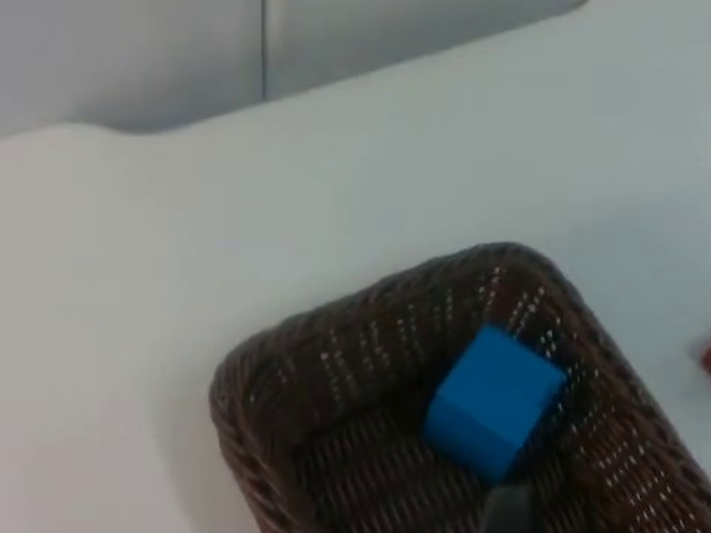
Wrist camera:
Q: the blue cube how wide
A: Approximately 1.9 inches
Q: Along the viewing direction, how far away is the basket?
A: Approximately 16.6 inches
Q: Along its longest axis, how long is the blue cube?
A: Approximately 2.8 inches
